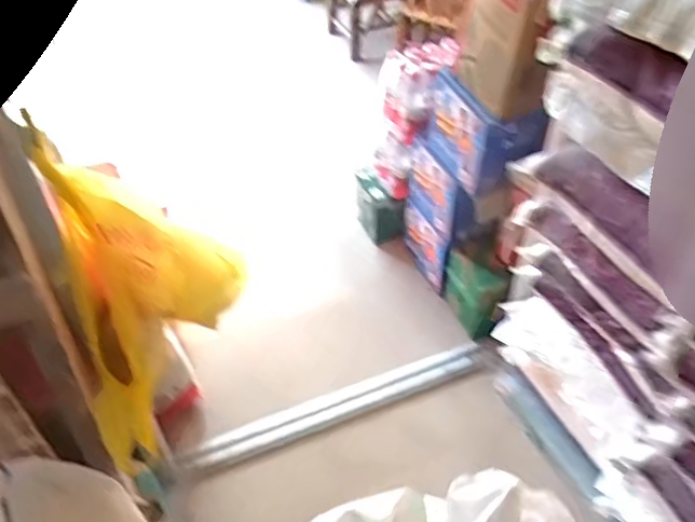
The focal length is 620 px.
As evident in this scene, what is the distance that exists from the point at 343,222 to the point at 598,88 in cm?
132.1

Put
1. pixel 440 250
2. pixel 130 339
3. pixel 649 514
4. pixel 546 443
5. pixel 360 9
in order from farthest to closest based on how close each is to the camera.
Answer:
pixel 360 9 → pixel 440 250 → pixel 546 443 → pixel 649 514 → pixel 130 339

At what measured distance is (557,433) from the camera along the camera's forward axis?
1539 mm

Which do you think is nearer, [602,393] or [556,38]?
[556,38]

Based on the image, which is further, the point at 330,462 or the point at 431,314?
the point at 431,314

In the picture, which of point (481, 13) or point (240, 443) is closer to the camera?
point (481, 13)

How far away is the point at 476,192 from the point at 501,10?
442mm

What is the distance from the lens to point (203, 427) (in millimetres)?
1682

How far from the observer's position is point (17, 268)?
2.545 feet

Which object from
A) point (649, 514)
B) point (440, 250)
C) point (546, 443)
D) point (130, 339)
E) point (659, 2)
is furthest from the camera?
point (440, 250)

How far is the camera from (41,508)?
92.2 cm

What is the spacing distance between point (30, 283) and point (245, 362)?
40.85 inches

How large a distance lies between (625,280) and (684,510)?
0.435 metres

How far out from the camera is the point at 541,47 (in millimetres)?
1095

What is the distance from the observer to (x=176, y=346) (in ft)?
5.253

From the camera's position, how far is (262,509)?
1509mm

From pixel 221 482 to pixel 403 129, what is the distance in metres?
1.062

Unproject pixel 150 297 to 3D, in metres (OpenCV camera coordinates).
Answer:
(-0.332, 0.061, 1.046)

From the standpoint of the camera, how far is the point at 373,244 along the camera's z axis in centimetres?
203.6

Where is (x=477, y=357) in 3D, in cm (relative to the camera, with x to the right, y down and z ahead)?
(36.8, 27.3, 175.3)

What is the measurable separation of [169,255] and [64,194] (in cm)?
18.4

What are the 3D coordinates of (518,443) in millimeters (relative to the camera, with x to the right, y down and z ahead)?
(443, 474, 1606)

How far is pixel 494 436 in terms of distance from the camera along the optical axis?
163.8cm
